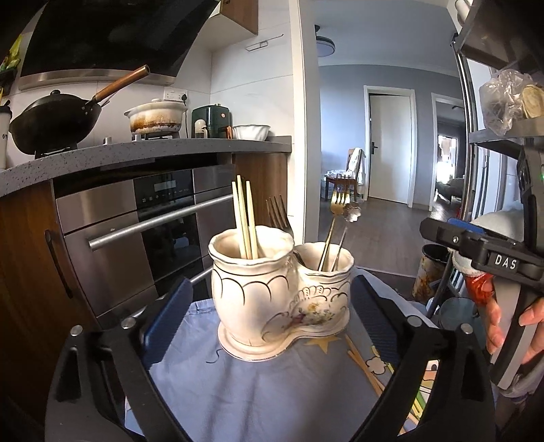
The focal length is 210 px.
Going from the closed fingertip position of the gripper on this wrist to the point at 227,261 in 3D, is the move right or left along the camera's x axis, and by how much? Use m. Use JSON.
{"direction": "left", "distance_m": 0.036}

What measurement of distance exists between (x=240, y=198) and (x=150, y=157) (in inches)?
12.75

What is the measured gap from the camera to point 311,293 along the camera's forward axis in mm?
217

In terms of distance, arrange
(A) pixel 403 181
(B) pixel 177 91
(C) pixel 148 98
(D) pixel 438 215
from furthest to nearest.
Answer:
(A) pixel 403 181 > (D) pixel 438 215 > (B) pixel 177 91 > (C) pixel 148 98

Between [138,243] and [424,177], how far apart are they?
3.90 metres

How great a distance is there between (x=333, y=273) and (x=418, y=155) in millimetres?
3734

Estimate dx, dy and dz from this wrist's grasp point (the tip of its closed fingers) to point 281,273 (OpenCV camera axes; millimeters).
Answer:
(11, 12, 60)

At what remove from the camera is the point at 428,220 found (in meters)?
0.14

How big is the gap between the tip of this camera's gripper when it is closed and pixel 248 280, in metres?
0.06

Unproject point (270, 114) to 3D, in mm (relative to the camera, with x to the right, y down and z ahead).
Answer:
(2, -608, 1064)

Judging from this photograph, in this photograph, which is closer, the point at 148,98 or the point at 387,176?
the point at 148,98

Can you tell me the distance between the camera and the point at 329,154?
138.70 inches

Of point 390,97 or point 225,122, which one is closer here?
point 225,122

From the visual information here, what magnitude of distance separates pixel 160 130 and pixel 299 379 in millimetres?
823

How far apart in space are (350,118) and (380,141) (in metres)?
0.68

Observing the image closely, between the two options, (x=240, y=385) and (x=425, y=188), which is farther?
(x=425, y=188)

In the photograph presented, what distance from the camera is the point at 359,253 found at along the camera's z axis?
5.238ft

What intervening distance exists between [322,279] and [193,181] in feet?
1.62

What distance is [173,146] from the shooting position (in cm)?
46.4

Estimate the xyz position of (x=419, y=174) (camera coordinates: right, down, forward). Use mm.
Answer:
(2571, -823, 2851)

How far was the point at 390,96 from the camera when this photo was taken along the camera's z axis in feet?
9.14

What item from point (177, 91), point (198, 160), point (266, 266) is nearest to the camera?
point (266, 266)

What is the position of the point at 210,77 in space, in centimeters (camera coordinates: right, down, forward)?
(-41.1, -101.8, 116.9)

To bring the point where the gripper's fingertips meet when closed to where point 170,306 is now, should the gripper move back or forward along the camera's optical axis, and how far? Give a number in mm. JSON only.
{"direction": "back", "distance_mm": 51}

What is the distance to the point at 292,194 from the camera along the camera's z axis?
3.725 ft

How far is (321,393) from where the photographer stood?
172 mm

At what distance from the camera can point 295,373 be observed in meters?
0.20
